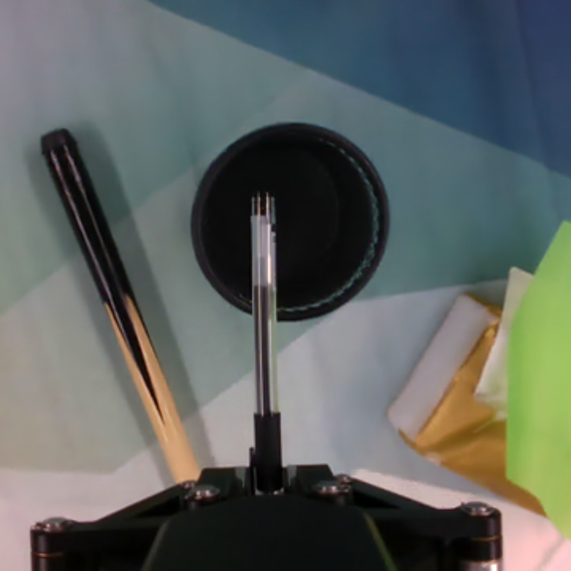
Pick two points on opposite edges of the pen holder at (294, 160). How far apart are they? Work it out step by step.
True size ≈ 8.8 cm
Edges: (290, 124), (290, 319)
Size in the image = 319 - 124 = 195 px
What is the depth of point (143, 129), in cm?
40.0
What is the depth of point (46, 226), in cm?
40.4
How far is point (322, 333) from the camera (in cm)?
43.3
